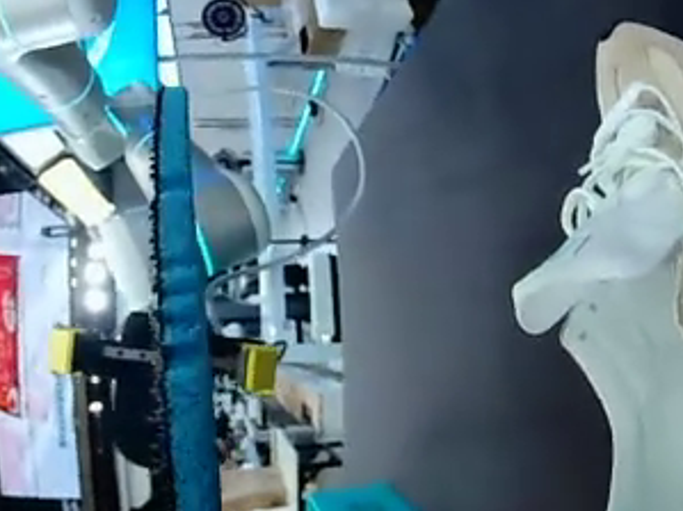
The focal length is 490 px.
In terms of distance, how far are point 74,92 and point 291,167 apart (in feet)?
16.104

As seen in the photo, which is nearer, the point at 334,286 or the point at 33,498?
the point at 334,286

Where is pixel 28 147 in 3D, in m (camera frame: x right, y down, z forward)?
(-3.233, -1.318, 4.329)

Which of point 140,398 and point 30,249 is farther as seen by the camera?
point 30,249

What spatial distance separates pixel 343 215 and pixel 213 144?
4.835 meters

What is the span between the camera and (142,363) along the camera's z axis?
0.288 metres

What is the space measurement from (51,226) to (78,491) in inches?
148.29

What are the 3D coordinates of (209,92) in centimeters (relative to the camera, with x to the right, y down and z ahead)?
(-116.7, -158.7, 430.9)

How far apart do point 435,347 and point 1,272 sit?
261.76 inches

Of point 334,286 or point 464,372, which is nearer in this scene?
point 464,372

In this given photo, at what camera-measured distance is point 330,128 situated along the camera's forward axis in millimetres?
4223

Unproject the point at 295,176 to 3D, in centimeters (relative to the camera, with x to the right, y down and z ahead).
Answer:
(-49.1, -89.5, 544.2)

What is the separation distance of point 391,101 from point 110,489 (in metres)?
6.768

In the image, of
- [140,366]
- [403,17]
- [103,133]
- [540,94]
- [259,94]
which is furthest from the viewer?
[259,94]

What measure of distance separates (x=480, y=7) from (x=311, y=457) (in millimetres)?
2239

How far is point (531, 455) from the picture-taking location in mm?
394

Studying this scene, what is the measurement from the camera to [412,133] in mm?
670

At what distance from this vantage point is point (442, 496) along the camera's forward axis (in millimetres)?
553

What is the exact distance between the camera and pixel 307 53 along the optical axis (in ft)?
7.132

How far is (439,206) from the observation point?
0.603 metres

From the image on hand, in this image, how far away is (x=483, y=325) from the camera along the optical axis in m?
0.499

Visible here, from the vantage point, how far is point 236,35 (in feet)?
9.476

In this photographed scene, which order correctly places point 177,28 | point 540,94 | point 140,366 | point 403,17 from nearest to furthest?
point 140,366 < point 540,94 < point 403,17 < point 177,28
